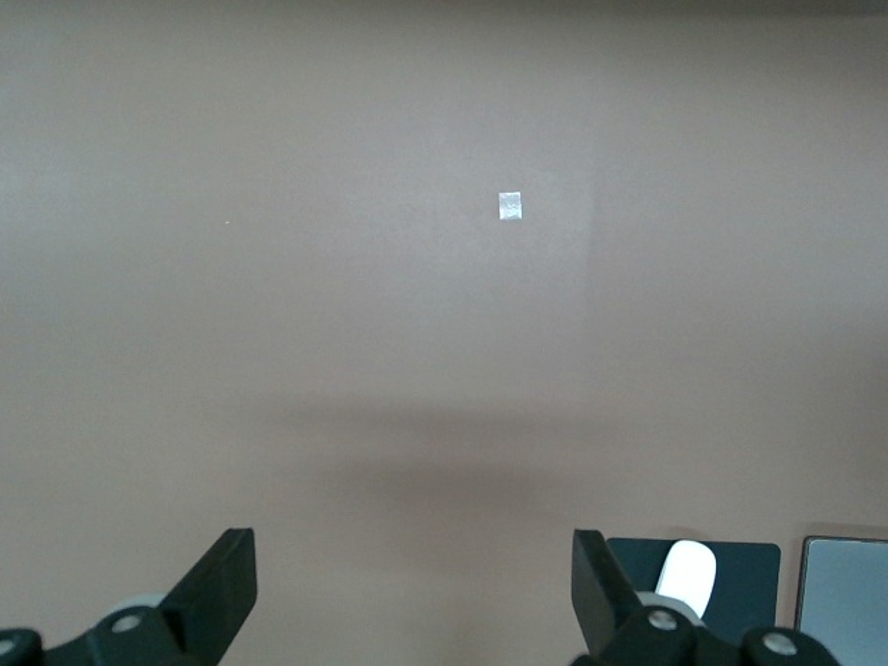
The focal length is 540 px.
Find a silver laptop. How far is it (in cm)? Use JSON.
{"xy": [844, 598], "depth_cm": 62.4}
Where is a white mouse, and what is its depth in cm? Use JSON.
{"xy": [686, 568], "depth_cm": 61.8}
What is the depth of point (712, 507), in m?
0.625
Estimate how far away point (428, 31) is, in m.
0.579
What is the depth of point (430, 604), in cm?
65.1
